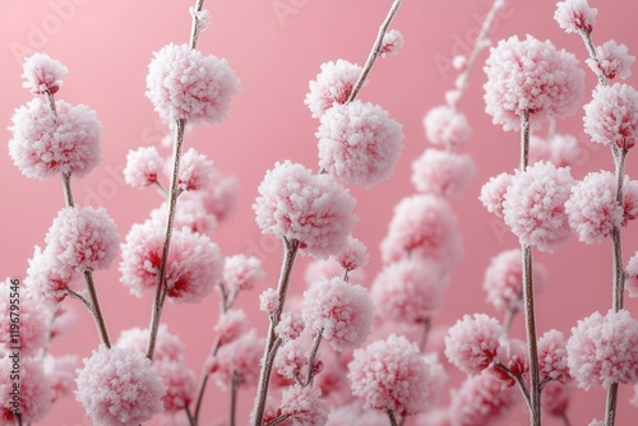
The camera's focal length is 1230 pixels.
### Distance of the spot at pixel [513, 111] from the lens (centimeters)?
about 37.6 cm

### In this picture, how far from the camera is the frosted flower pompom located at [305, 208] (centimeters)?
about 34.9 cm

### Give the 3D distance separating the spot at pixel [548, 361] and the flowering branch located at [167, 239]. I need it in centimeters.
about 12.3 cm

